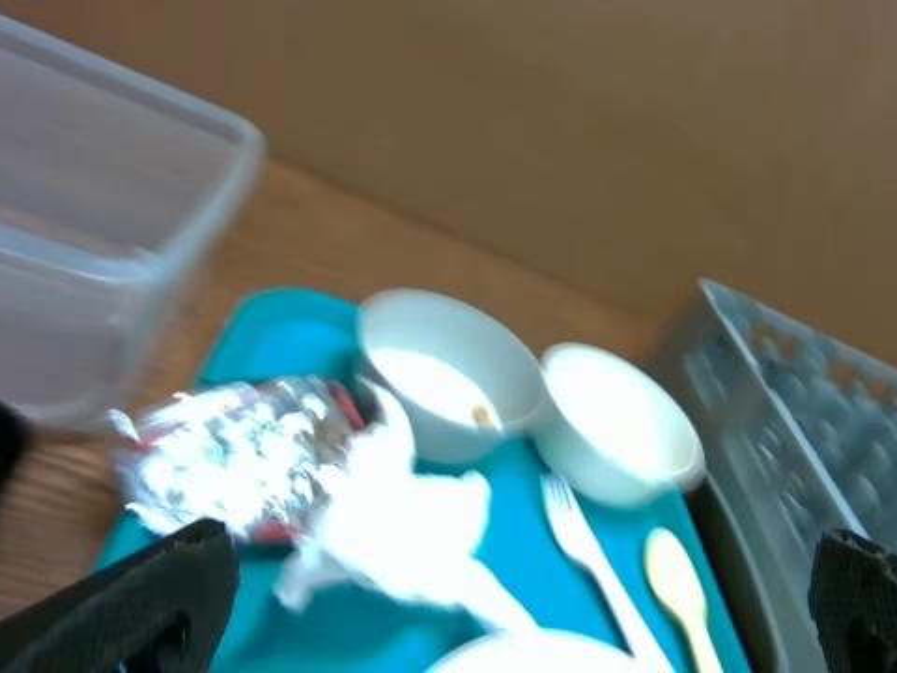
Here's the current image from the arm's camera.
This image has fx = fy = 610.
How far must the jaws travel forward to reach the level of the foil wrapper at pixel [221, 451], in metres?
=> Approx. 0.130 m.
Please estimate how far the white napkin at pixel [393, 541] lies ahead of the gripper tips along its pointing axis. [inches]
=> Approximately 4.8 in.
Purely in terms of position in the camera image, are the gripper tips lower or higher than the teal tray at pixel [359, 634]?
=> In the camera image, the gripper tips appear higher than the teal tray at pixel [359, 634].
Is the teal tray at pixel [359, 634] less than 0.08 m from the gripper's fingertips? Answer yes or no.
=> no
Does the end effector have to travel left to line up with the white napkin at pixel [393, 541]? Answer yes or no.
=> yes
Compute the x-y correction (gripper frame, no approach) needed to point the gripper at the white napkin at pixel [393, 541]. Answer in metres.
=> Go 0.056 m left and 0.119 m down.
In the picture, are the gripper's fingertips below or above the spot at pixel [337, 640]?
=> In the picture, the gripper's fingertips are above the spot at pixel [337, 640].
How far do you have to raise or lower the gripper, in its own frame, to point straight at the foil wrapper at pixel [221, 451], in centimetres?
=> Go 7.8 cm down.
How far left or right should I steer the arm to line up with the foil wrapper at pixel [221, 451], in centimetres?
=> About 12.3 cm left, I think.
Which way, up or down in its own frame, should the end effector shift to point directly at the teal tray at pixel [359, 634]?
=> The gripper should go down.
